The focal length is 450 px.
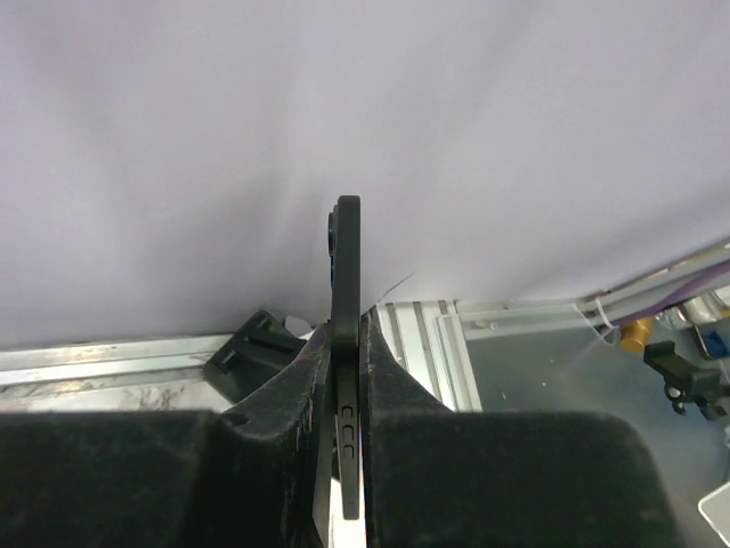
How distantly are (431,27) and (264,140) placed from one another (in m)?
0.07

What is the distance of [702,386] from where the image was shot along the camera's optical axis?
0.48 m

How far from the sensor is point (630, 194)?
0.29 meters

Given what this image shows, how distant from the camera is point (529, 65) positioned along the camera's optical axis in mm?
165

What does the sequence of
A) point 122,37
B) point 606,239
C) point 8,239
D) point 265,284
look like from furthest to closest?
point 606,239
point 265,284
point 8,239
point 122,37

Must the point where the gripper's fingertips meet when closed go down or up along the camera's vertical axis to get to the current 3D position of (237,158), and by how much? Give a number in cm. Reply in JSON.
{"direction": "up", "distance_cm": 6.6}

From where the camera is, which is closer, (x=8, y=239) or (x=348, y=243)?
(x=348, y=243)

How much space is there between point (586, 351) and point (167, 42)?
51.1cm

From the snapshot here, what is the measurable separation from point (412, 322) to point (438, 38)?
0.31 m

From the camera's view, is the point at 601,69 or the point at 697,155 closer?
the point at 601,69

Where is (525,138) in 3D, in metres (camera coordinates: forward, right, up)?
(0.210, 0.074, 0.065)

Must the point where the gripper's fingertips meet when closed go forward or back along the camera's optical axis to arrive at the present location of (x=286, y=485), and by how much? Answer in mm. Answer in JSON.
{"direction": "back", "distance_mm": 82}

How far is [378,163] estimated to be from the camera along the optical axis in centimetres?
20.3

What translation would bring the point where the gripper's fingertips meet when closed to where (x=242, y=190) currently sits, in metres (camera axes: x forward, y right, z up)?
(0.049, -0.050, 0.058)

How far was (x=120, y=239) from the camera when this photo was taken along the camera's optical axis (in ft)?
0.70

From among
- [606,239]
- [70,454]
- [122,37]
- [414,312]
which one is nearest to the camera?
[70,454]

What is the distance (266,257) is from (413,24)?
16.4cm

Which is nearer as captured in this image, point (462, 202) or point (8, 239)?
point (8, 239)

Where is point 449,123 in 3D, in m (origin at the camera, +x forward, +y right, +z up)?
(0.187, 0.034, 0.064)

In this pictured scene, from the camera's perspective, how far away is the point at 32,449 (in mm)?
32

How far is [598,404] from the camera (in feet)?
1.58

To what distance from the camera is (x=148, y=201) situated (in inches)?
7.54

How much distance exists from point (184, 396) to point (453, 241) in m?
0.22

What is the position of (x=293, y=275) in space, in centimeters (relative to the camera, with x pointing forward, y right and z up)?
(30.4, -5.0, 0.0)

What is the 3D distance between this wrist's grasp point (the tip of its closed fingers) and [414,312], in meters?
0.29

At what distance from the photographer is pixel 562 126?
206 millimetres
